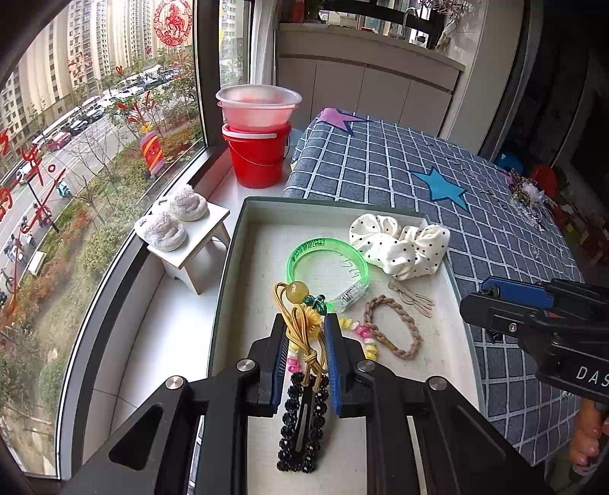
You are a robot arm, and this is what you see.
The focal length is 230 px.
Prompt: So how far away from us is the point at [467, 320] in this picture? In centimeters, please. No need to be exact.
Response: About 12 centimeters.

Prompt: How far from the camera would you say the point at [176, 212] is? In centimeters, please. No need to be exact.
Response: About 69 centimeters.

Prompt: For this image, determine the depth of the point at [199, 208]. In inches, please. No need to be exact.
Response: About 29 inches.

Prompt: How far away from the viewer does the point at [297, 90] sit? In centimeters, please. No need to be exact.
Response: About 120 centimeters.

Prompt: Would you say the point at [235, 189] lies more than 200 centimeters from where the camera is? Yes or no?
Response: No.

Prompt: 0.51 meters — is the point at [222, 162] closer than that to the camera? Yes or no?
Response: No.

